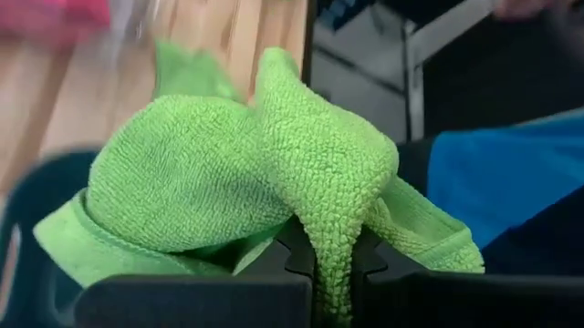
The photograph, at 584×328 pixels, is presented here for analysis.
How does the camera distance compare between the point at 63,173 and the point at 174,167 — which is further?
the point at 63,173

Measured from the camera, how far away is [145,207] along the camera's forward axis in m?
0.13

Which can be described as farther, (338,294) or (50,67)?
(50,67)

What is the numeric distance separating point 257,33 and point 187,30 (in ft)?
0.40

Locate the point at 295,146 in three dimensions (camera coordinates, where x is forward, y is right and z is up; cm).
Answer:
(9.9, 0.0, 0.7)

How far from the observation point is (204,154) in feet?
0.40

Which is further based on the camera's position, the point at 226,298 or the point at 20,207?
the point at 20,207

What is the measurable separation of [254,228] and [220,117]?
0.168ft

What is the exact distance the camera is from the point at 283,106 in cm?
11.2

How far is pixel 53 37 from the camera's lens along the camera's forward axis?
325mm

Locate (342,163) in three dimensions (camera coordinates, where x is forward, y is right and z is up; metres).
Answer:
(0.093, 0.015, 0.001)

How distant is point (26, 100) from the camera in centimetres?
30.7

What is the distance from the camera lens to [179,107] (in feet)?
0.44

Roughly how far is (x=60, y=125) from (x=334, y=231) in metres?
0.36

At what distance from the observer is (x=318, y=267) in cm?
7.5

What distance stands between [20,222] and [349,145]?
0.24 metres

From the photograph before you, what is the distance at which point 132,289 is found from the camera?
0.114 feet
